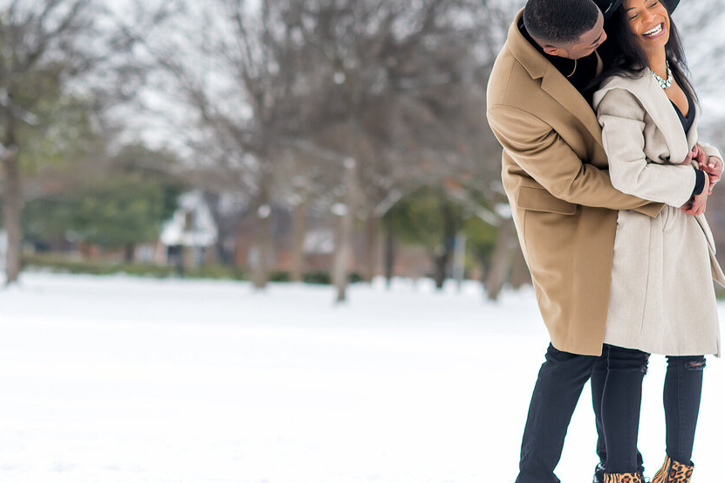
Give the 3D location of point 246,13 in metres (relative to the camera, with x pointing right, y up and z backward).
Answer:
(-2.55, 5.01, -40.72)

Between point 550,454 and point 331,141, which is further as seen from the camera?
point 331,141

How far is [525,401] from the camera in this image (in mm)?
12029

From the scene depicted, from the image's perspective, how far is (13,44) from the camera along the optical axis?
117 feet

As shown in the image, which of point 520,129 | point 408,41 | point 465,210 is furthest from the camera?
point 465,210

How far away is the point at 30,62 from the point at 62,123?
2694mm

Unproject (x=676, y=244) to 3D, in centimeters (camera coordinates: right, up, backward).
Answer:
(95, -1, -561)

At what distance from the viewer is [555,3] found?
509 cm

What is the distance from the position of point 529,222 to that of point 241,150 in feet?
121

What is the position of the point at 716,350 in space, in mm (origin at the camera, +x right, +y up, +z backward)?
(1074, -331, -5630)

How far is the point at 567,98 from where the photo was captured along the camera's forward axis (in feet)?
17.7

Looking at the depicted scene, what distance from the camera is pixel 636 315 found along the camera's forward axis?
548 cm

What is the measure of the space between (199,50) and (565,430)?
35.9 m

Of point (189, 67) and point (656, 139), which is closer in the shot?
point (656, 139)

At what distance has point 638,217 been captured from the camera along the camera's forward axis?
18.3ft

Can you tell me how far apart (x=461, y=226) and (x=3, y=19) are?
104 feet

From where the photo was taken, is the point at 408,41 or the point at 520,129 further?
the point at 408,41

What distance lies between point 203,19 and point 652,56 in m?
35.5

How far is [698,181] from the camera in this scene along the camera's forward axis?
550cm

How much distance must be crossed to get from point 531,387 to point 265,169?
28.8 metres

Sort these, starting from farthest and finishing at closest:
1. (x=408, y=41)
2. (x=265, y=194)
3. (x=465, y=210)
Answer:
(x=465, y=210), (x=265, y=194), (x=408, y=41)

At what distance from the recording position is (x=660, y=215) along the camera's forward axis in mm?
5609

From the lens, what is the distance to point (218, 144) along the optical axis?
149 ft
